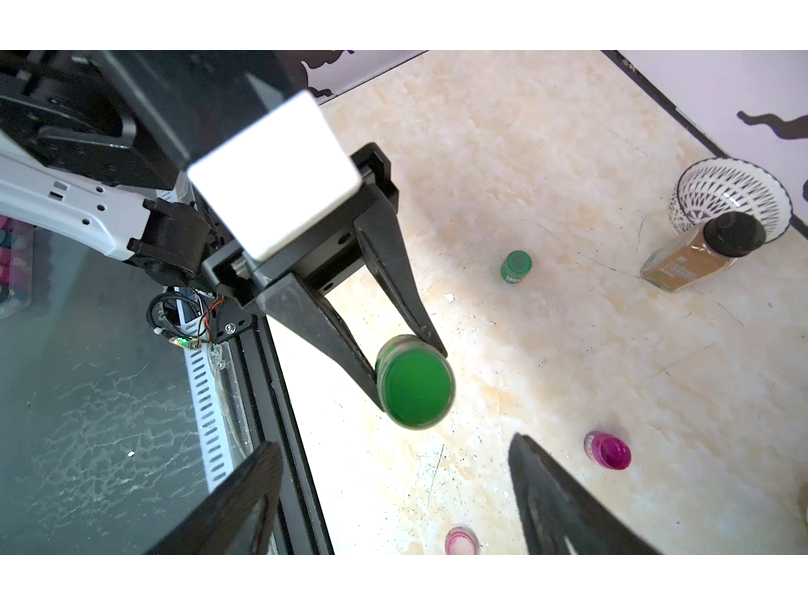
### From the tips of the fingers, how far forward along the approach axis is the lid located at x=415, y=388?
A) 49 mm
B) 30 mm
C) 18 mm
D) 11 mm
B

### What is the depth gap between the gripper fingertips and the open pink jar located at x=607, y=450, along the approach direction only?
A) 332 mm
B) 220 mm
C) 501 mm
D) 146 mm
D

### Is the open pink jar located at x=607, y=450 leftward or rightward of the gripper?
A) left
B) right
B

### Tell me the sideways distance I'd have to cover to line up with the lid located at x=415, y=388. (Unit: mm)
right by 8 mm

